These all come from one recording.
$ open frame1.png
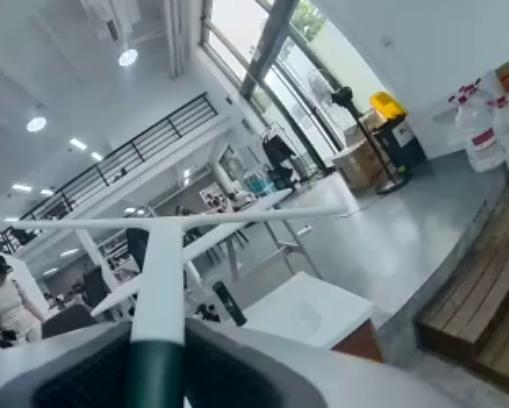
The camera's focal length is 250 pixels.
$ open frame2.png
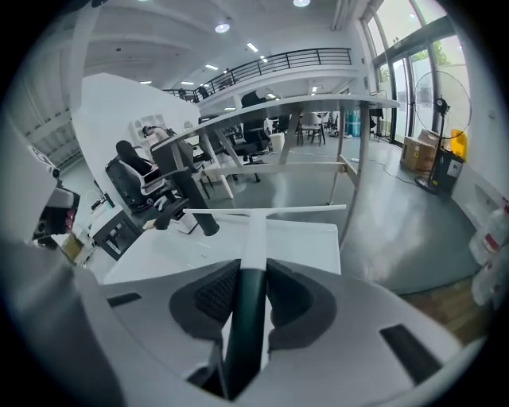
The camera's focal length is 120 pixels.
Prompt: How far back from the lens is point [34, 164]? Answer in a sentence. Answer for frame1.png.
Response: Point [34, 164] appears at a camera distance of 4.65 m.

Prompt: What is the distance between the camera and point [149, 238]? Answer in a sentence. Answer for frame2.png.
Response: The picture puts point [149, 238] at a depth of 0.34 m.

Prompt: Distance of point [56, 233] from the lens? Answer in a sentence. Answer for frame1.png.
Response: The range from the camera to point [56, 233] is 4.96 m.

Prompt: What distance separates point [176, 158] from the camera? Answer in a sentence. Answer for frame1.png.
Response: Point [176, 158] is at a depth of 6.22 m.

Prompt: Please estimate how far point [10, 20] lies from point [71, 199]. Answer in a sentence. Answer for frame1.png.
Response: A straight line from point [10, 20] to point [71, 199] would be 6.17 m long.

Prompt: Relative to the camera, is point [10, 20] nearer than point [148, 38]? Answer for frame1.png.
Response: yes

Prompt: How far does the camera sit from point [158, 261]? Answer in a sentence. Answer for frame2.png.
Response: The distance from the camera to point [158, 261] is 0.27 m.

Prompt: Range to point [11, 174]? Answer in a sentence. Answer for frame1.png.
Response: Seen from the camera, point [11, 174] lies at a depth of 4.30 m.

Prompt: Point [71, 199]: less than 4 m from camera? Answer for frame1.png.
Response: no

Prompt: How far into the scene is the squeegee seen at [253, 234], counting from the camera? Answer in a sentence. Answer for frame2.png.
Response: The distance between the camera and the squeegee seen at [253, 234] comes out to 0.12 m.

